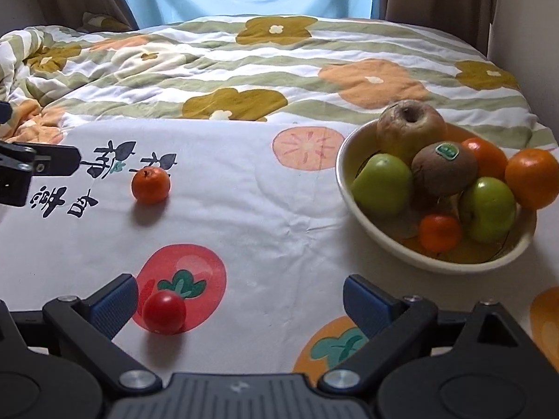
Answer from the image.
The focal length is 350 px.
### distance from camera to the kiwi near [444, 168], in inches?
9.3 in

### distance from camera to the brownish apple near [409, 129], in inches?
11.0 in

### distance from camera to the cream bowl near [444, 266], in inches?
8.2 in

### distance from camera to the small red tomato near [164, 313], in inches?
9.1 in

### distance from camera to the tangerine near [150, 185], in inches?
12.7 in

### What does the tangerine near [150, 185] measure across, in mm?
38 mm

